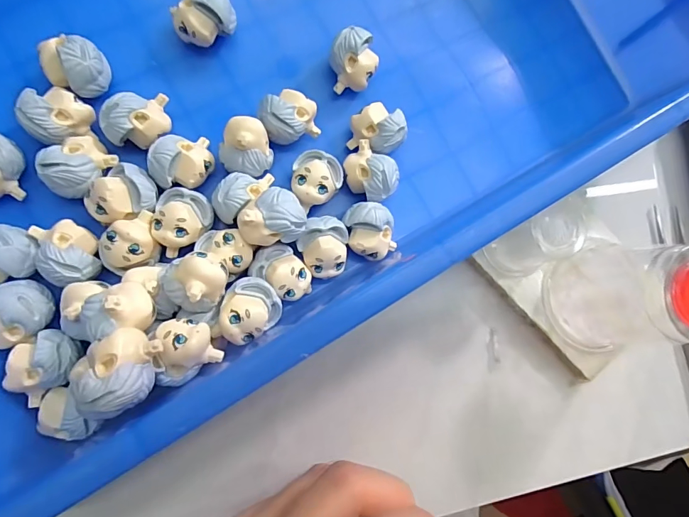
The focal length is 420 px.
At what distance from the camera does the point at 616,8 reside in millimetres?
229

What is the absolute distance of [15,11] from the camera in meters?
0.20

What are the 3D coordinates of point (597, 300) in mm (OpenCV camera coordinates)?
(137, 22, 226)

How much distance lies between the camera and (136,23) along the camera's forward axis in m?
0.20

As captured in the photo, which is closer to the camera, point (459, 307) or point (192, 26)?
point (192, 26)

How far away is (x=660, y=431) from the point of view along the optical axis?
0.771 feet

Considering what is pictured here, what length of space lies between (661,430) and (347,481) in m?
0.20

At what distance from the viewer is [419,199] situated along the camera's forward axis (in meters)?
0.22

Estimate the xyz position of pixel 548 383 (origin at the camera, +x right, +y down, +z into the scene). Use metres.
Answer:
(0.110, 0.067, 0.226)

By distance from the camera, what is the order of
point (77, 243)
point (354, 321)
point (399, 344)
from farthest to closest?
point (399, 344)
point (77, 243)
point (354, 321)

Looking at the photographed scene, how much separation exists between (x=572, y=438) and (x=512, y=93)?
0.19 meters

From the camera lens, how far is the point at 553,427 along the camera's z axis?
22.7cm

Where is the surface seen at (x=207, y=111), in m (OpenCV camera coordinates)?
(-0.068, -0.073, 0.207)

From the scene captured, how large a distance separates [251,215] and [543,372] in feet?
0.57

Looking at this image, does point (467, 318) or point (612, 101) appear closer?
point (467, 318)

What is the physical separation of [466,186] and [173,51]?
0.16m

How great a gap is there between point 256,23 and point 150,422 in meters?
0.19

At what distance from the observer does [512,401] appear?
8.79 inches

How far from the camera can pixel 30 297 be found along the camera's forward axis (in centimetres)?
16.9

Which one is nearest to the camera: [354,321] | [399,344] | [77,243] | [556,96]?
[354,321]

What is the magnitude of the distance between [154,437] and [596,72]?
0.951 ft

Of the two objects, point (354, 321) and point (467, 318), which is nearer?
point (354, 321)

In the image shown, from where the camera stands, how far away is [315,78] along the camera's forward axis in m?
0.21
